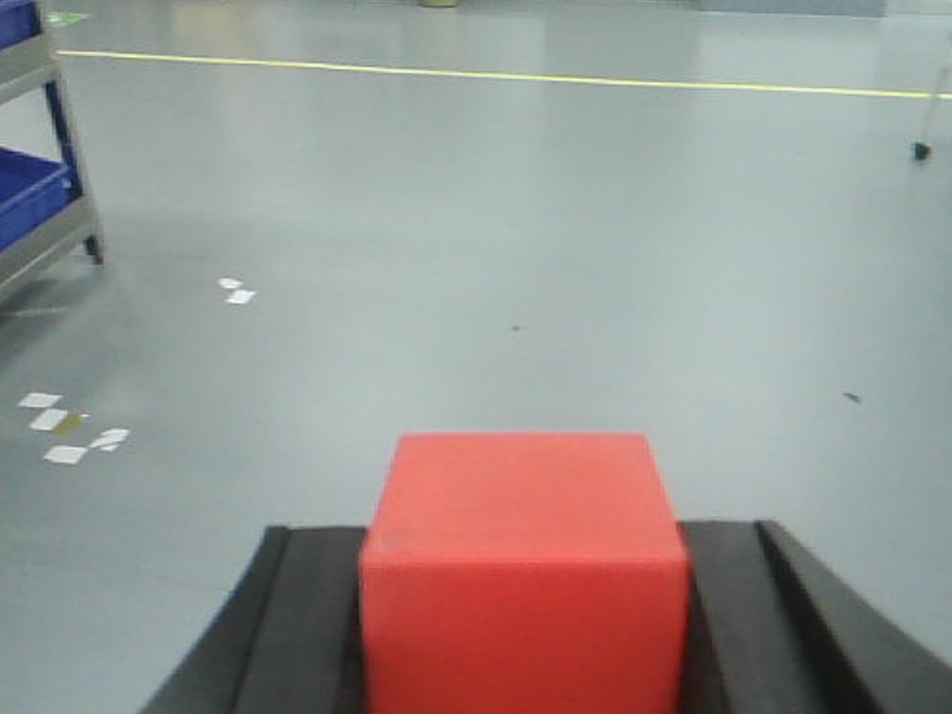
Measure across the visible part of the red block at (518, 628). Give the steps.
Real size ≈ 3.2 cm
Edge pixels: (363, 628), (684, 628)
Size in the image = 684 - 363 = 321 px
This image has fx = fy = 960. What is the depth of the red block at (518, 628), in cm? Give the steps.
Distance = focal length × real size / size in the image = 960 × 3.2 / 321 = 9.6 cm
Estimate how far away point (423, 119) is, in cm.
330.3
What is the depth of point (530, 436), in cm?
12.0
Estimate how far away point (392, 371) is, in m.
1.966
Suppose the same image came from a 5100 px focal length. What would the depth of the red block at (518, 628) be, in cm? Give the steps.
Distance = focal length × real size / size in the image = 5100 × 3.2 / 321 = 50.8 cm
